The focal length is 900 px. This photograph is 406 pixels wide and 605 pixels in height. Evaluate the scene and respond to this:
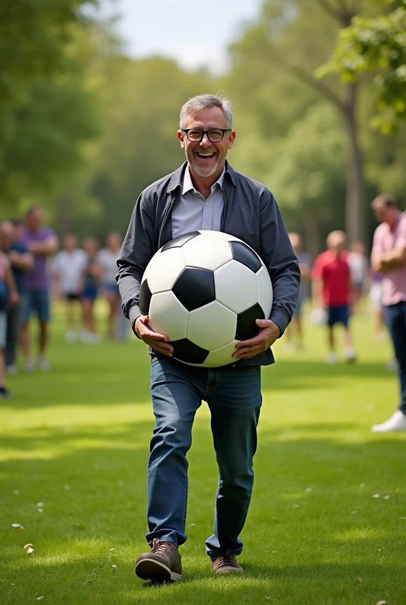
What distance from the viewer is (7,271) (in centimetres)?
1278

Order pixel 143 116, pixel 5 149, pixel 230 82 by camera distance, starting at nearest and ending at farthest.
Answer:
pixel 5 149
pixel 230 82
pixel 143 116

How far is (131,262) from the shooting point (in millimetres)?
5016

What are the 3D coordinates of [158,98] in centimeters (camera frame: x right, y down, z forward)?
(-365, -1664, 7331)

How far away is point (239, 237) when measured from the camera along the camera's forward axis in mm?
4879

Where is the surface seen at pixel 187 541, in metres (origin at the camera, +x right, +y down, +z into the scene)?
(-0.09, 1.50, 5.64)

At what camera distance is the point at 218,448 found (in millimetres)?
4844

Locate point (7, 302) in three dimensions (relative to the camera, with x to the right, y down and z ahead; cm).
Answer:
(-273, 0, 1255)

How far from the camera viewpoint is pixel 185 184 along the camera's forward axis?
193 inches

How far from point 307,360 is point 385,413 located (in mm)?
6949

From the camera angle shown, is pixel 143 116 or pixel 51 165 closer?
pixel 51 165

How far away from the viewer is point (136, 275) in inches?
198

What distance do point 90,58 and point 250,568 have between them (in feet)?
186

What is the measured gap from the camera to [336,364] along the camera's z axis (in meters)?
16.7

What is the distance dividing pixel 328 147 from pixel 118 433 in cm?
4463

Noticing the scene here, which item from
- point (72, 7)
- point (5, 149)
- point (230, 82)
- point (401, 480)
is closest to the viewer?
point (401, 480)

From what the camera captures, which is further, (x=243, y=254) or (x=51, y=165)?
(x=51, y=165)

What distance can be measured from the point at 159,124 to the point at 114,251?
50826mm

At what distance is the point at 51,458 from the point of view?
8.40 metres

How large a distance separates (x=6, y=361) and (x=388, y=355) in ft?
25.3

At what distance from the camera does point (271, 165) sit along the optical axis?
55.6 m

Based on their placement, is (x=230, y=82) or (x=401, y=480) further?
(x=230, y=82)

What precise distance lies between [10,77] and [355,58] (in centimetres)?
1052
